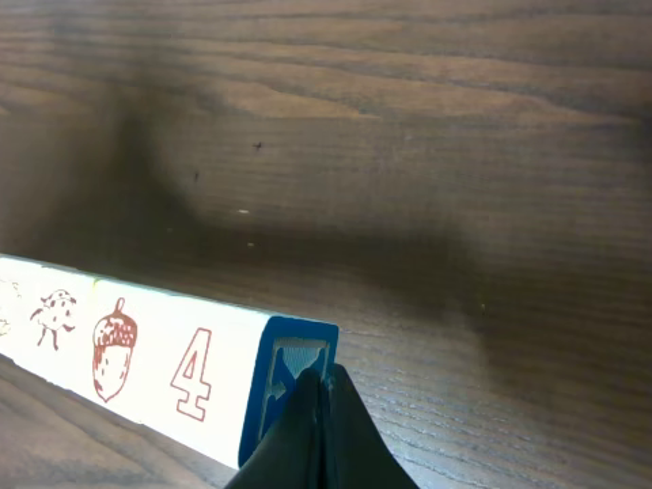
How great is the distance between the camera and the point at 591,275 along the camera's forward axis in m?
0.161

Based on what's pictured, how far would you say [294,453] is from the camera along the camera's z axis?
6.0cm

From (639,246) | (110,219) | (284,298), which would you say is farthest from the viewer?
(110,219)

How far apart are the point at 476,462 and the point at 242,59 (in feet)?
0.734

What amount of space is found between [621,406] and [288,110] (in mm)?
185

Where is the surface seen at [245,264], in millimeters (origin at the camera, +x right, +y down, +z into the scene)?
(-39, 9, 209)

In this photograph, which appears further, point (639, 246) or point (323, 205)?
point (323, 205)

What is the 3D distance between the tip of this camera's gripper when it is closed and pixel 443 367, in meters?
0.089

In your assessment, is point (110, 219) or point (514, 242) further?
point (110, 219)

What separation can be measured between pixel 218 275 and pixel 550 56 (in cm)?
17.6

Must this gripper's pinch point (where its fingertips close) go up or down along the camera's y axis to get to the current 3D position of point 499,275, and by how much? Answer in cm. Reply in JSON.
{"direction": "up", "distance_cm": 2.3}

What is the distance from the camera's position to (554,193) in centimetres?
17.2

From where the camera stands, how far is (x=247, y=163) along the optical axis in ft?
0.733

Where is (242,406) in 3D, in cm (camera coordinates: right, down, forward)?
(-1.6, 3.1, 8.4)

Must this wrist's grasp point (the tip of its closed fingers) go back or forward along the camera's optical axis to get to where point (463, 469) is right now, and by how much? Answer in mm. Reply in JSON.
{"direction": "forward", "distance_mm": 63}

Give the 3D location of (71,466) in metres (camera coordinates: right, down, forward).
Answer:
(-0.126, 0.110, 0.212)

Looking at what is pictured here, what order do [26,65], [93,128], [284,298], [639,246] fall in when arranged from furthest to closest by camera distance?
[26,65], [93,128], [284,298], [639,246]

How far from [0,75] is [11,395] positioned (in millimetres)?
238

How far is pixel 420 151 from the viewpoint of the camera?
19.5 cm

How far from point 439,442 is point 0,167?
0.319 m

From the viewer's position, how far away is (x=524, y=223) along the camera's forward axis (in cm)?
17.3

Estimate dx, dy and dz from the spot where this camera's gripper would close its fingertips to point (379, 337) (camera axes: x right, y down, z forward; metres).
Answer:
(0.025, 0.003, 0.085)

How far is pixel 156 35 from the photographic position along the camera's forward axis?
27.2cm

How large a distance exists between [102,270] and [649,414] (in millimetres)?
249

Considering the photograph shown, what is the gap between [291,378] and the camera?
91mm

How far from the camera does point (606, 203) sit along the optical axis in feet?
0.544
